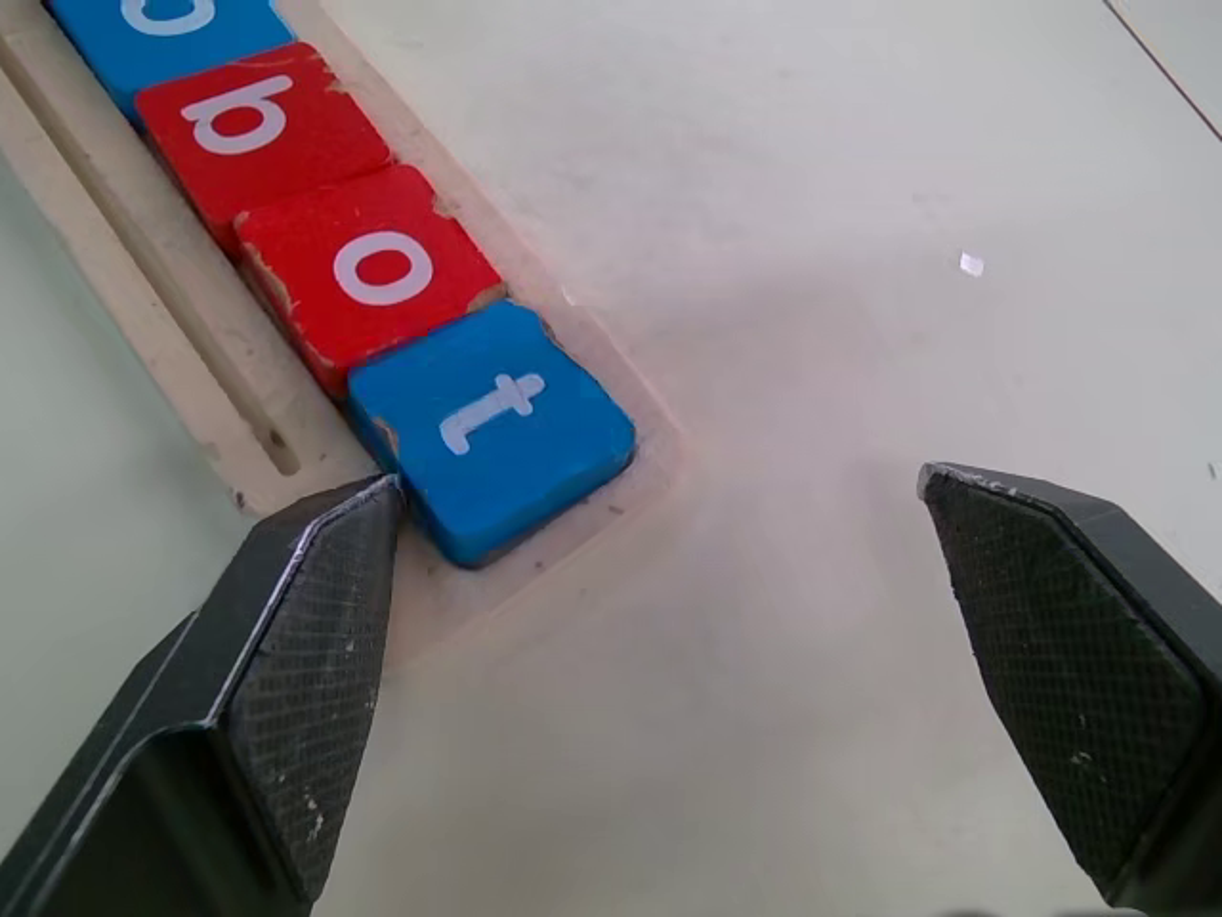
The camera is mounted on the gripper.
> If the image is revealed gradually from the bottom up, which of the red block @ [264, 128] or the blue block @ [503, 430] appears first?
The blue block.
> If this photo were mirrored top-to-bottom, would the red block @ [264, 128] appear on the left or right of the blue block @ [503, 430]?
Left.
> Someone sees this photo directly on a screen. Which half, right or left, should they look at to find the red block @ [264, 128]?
Left.
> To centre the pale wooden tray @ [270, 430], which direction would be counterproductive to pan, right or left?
Right.
